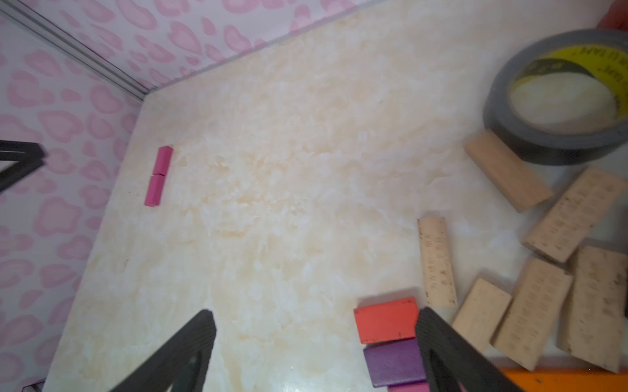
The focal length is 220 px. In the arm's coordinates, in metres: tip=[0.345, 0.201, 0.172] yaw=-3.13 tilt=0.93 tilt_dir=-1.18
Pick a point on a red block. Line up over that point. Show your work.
Red block: pixel (386, 321)
Where the gripper would land: (377, 303)
Offset right in the image: about 0.006 m
Offset up in the image: about -0.014 m
Image right, in the arm's axes = (cos(yaw), sin(yaw)) = (cos(-3.13), sin(-3.13)) = (-1.000, -0.012)
Image up, in the arm's axes = (-sin(yaw), cos(yaw)) = (0.012, -1.000)
Move = offset right * image right + offset up * image up = 0.006 * (-1.000, -0.012) + (-0.014) * (0.012, -1.000) = (-0.006, 0.014) m
Goal = tip + move = (0.345, 0.201) + (-0.006, 0.014) = (0.339, 0.215) m
Distance to move = sqrt((-0.006)^2 + 0.014^2) = 0.015 m
Lined up before moving (within 0.02 m)? 0.015 < 0.02, so yes
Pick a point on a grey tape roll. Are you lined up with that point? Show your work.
Grey tape roll: pixel (558, 101)
Where the gripper would land: (377, 303)
Offset right in the image: about 0.184 m
Offset up in the image: about 0.171 m
Image right, in the arm's axes = (cos(yaw), sin(yaw)) = (cos(-3.13), sin(-3.13)) = (-1.000, -0.012)
Image up, in the arm's axes = (-sin(yaw), cos(yaw)) = (0.012, -1.000)
Move = offset right * image right + offset up * image up = 0.184 * (-1.000, -0.012) + 0.171 * (0.012, -1.000) = (-0.182, -0.173) m
Goal = tip + move = (0.345, 0.201) + (-0.182, -0.173) = (0.163, 0.028) m
Distance to move = sqrt((-0.182)^2 + (-0.173)^2) = 0.251 m
Lined up (within 0.02 m)? 0.251 >= 0.02, so no
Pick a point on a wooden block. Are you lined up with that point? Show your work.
Wooden block: pixel (507, 169)
Where the gripper would land: (377, 303)
Offset right in the image: about 0.127 m
Offset up in the image: about 0.110 m
Image right, in the arm's axes = (cos(yaw), sin(yaw)) = (cos(-3.13), sin(-3.13)) = (-1.000, -0.012)
Image up, in the arm's axes = (-sin(yaw), cos(yaw)) = (0.012, -1.000)
Move = offset right * image right + offset up * image up = 0.127 * (-1.000, -0.012) + 0.110 * (0.012, -1.000) = (-0.126, -0.112) m
Goal = tip + move = (0.345, 0.201) + (-0.126, -0.112) = (0.219, 0.089) m
Distance to move = sqrt((-0.126)^2 + (-0.112)^2) = 0.169 m
Lined up (within 0.02 m)? 0.169 >= 0.02, so no
